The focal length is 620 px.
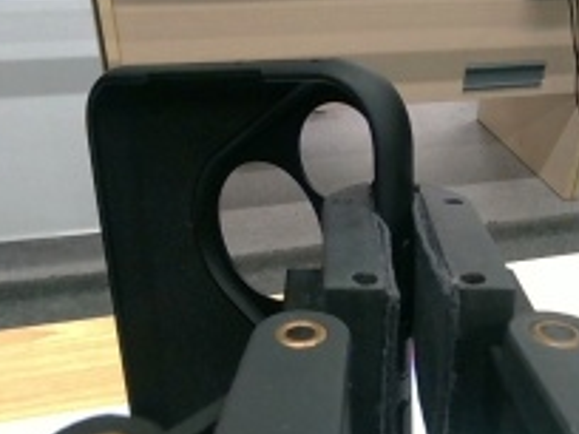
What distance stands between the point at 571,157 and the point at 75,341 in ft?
5.227

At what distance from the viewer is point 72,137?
1.331m

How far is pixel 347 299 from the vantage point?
7.7 centimetres

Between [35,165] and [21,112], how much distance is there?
126mm

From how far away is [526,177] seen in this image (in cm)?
182.4

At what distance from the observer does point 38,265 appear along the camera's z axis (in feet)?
4.935

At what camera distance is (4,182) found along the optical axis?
1365mm

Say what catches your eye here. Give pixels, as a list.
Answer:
- black phone case (197, 245)

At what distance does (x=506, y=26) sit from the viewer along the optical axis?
139.9cm

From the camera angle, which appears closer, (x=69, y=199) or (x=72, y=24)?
(x=72, y=24)

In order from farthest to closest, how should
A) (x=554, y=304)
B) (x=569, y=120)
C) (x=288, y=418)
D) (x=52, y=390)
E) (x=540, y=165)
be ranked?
(x=540, y=165), (x=569, y=120), (x=554, y=304), (x=52, y=390), (x=288, y=418)

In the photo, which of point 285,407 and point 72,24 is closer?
point 285,407

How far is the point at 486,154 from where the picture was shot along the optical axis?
6.415ft

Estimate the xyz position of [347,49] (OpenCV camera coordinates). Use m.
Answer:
(0.132, -0.376, 1.367)

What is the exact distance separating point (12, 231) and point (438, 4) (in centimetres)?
108.7

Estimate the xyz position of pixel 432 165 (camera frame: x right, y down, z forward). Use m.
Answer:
(0.451, -0.160, 1.900)

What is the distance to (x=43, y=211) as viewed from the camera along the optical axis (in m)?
1.421

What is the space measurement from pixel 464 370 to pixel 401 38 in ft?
4.541
